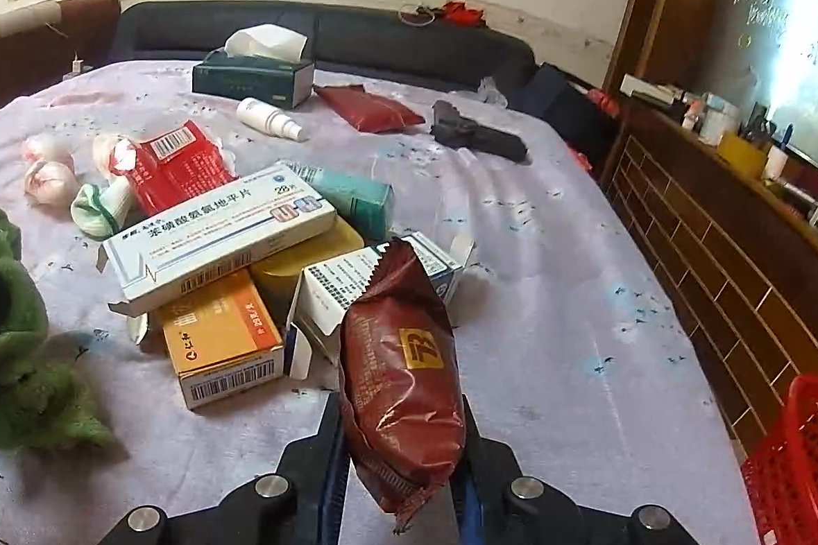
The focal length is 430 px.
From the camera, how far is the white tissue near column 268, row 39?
approx. 46.3 cm

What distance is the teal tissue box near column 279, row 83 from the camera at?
approx. 45.6 cm

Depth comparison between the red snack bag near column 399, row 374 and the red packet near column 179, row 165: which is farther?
the red packet

